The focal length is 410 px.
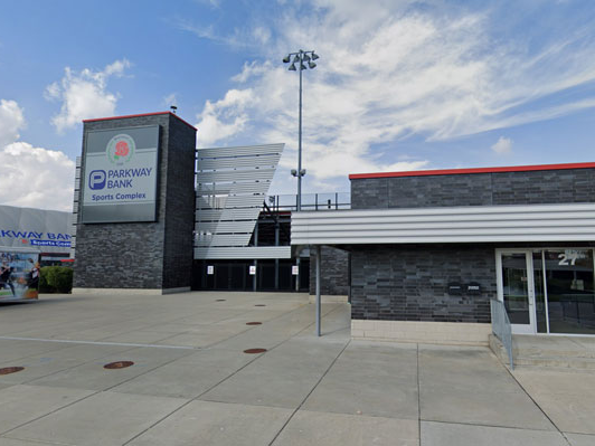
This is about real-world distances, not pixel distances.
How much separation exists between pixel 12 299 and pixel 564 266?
2224 centimetres

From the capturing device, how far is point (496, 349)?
8.60 m

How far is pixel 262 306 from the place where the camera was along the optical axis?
18898mm

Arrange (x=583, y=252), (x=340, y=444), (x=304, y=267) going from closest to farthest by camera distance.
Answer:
(x=340, y=444) → (x=583, y=252) → (x=304, y=267)

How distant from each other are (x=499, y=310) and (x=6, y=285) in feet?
68.1

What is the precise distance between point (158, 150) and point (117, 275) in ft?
28.0

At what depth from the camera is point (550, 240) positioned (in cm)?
854

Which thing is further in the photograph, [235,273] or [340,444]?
[235,273]

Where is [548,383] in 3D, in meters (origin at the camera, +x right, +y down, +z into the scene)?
(4.18, 2.68, 6.67)

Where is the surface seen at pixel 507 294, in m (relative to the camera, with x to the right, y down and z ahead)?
(5.10, 1.74, 9.78)

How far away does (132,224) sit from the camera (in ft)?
89.1

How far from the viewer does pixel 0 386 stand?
22.3 feet

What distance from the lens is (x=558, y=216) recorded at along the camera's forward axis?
8.42 metres

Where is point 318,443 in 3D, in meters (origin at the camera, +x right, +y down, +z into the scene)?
(0.23, 2.47, 4.58)

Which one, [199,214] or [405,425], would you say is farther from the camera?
[199,214]

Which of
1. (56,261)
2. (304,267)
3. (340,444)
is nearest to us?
(340,444)

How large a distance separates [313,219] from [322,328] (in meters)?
4.09

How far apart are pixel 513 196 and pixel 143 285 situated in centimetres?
2267

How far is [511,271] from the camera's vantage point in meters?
9.84

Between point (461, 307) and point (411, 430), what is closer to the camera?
point (411, 430)

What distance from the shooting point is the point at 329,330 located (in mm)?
12028

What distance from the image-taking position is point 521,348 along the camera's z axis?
26.9 feet

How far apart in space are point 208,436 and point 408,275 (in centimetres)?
671
